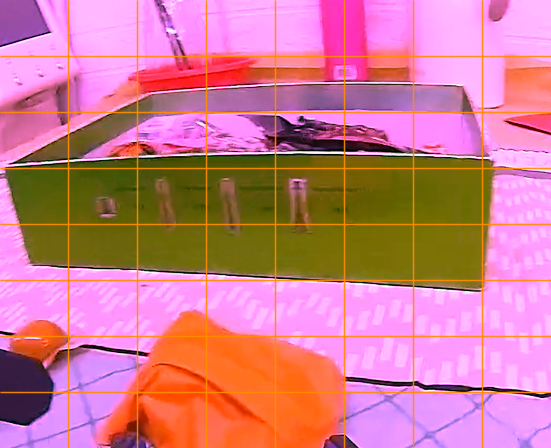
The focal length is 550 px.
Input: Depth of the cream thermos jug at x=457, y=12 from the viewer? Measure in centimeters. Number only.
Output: 65.4
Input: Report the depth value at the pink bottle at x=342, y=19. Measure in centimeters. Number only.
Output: 74.0
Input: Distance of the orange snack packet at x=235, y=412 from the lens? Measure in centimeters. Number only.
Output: 17.3
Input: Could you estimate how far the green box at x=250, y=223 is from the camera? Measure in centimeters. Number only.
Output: 28.8
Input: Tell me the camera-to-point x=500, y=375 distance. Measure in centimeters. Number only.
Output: 20.9
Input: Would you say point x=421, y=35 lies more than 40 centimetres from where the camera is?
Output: yes
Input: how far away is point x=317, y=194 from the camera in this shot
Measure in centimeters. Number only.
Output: 27.2
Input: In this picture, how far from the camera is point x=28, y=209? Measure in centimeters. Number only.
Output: 32.5
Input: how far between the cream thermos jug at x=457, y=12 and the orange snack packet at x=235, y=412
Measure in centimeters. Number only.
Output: 63.3
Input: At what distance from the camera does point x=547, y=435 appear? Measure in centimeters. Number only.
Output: 17.5
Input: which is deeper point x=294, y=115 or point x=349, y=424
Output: point x=294, y=115
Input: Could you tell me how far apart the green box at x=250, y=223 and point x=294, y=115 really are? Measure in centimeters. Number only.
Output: 20.6
